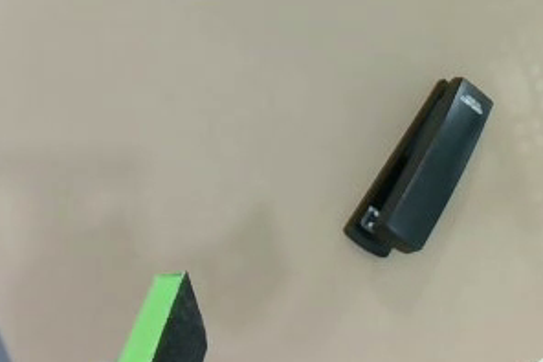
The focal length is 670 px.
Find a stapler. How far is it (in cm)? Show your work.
Pixel: (422, 168)
Edge pixels: (372, 254), (478, 89)
Apparent span = √((478 - 372)² + (254 - 89)²) = 196 px
True span ≈ 12.1 cm
Distance = focal length × true span / apparent span = 670 × 12.1 / 196 = 41.4 cm
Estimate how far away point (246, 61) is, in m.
0.41
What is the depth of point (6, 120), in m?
0.36
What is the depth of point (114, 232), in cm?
37.3
